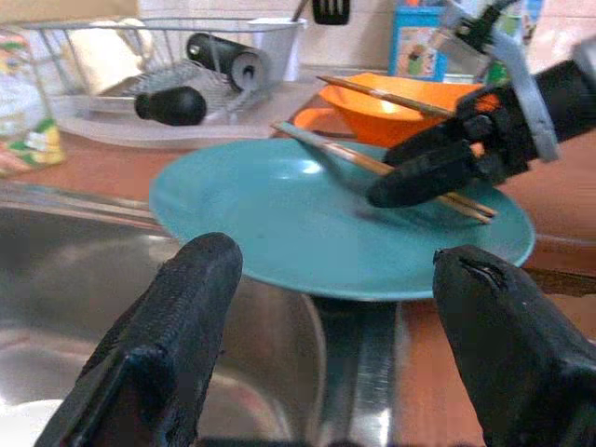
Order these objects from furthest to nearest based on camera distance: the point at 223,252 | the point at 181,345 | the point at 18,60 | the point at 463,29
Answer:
the point at 18,60
the point at 463,29
the point at 223,252
the point at 181,345

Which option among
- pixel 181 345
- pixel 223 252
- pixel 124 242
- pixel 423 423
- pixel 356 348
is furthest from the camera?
pixel 124 242

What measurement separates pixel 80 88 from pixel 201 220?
0.392 m

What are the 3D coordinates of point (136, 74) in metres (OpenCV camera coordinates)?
(-0.212, -0.195, 0.489)

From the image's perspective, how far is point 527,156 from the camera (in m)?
0.230

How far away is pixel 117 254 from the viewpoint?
0.302m

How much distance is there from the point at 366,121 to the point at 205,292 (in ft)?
1.028

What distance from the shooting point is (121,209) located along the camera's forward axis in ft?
1.002

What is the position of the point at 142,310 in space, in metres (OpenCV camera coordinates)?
(-0.027, 0.015, 0.066)

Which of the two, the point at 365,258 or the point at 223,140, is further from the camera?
the point at 223,140

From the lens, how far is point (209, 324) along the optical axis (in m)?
0.077

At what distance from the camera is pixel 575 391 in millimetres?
57

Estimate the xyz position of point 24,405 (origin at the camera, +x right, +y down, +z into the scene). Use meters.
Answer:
(-0.232, 0.153, 0.320)

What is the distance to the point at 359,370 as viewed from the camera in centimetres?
17.5

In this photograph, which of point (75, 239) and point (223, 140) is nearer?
point (75, 239)

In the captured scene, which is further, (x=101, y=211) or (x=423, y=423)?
(x=101, y=211)

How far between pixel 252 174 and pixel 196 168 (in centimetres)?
5.1

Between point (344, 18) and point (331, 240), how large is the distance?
66.1cm

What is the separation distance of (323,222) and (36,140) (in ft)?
0.995

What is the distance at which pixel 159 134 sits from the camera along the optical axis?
1.358 feet

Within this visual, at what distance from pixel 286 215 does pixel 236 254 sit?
0.171 meters

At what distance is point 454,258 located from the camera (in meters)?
0.090

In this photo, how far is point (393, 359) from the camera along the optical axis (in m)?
0.181
